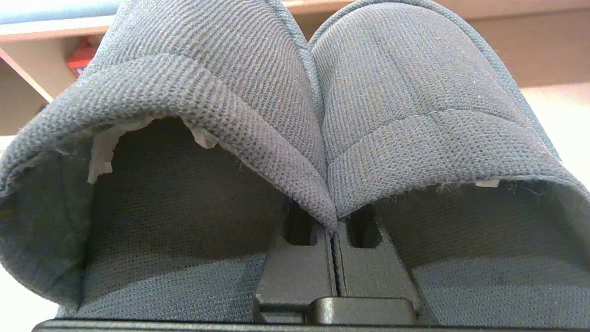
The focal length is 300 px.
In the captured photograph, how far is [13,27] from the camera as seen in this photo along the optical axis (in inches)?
23.56
